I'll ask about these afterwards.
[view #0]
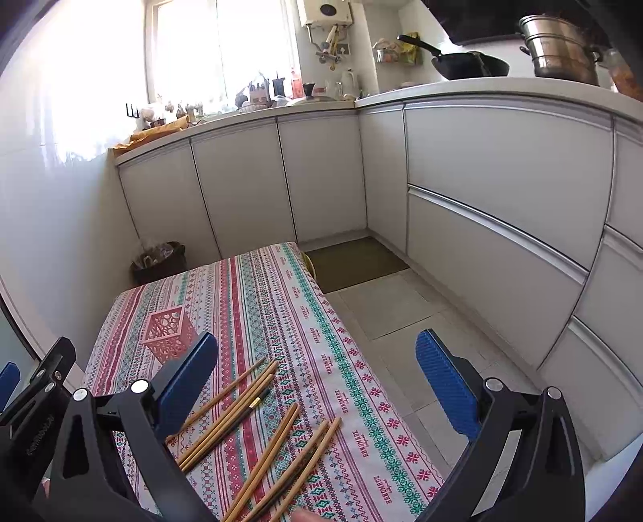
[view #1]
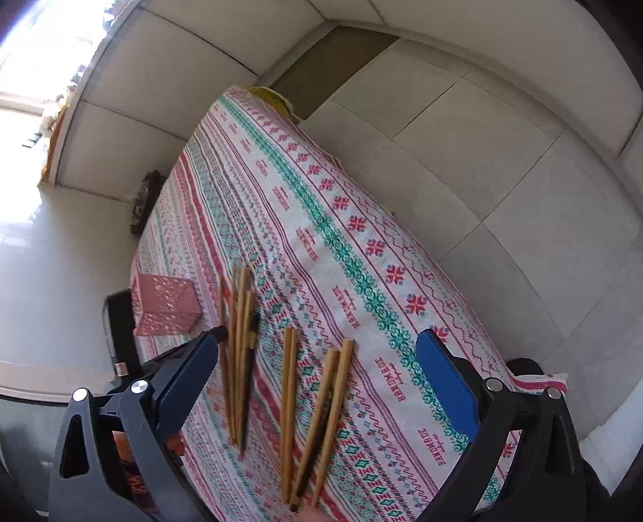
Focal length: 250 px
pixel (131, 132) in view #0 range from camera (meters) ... 0.95
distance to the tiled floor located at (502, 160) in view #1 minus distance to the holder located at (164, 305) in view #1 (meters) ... 0.08
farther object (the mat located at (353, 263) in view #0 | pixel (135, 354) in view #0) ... mat located at (353, 263) in view #0
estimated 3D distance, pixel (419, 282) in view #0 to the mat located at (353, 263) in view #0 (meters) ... 0.34
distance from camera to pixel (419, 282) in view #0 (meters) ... 1.00
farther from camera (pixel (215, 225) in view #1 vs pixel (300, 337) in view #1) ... pixel (215, 225) in view #1
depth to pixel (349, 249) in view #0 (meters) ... 1.34
